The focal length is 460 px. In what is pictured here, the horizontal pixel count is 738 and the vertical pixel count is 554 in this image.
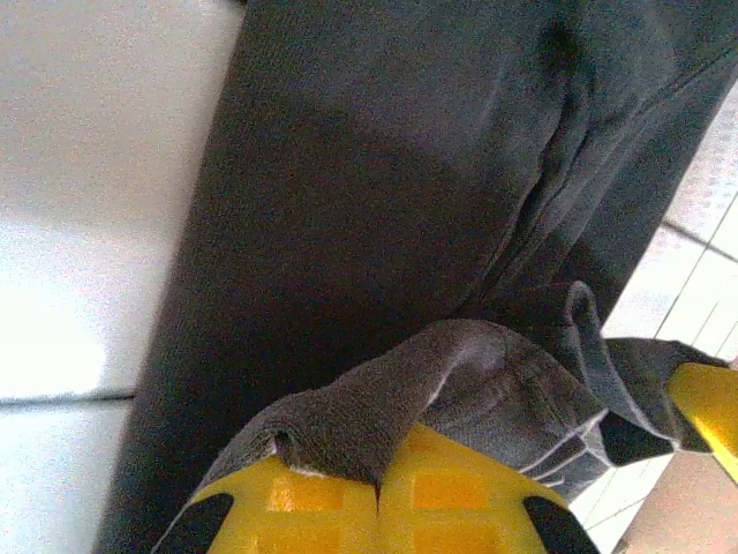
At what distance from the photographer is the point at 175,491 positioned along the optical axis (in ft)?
0.455

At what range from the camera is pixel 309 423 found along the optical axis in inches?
3.00

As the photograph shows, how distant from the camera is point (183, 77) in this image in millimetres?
95

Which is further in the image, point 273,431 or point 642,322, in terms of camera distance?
point 642,322

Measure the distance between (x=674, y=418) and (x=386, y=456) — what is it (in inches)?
5.18

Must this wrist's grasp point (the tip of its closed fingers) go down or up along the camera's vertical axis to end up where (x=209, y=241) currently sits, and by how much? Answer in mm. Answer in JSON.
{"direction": "up", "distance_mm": 44}

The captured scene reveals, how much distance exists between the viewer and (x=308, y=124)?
0.371ft

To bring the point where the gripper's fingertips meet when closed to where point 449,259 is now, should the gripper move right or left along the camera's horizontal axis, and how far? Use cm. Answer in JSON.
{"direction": "right", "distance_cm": 2.8}

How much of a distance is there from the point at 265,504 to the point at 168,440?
8.0 centimetres

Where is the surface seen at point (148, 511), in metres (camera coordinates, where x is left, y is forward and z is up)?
(0.066, 0.136, -0.070)

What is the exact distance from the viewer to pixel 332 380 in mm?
155

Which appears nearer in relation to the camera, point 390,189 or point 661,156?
point 390,189

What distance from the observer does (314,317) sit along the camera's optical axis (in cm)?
14.0

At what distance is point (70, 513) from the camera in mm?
124

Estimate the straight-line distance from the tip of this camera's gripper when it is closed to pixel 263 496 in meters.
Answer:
0.034

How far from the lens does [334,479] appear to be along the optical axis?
0.232ft

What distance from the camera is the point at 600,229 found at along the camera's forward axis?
0.214 meters

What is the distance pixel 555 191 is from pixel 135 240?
0.145 m

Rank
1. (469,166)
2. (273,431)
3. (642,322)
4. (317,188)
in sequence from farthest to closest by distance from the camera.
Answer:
(642,322) → (469,166) → (317,188) → (273,431)

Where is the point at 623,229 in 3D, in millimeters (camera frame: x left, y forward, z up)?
(-124, 218, 24)

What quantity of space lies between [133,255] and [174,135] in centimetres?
2.9

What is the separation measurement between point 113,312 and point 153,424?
0.036 m

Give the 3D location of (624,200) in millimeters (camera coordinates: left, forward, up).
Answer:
(-121, 212, 37)

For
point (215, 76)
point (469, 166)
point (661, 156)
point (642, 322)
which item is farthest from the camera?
point (642, 322)

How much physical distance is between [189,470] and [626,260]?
0.216 metres

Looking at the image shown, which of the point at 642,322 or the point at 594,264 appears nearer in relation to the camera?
the point at 594,264

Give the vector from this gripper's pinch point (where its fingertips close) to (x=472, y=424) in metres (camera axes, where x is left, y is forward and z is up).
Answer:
(-0.024, 0.017, -0.001)
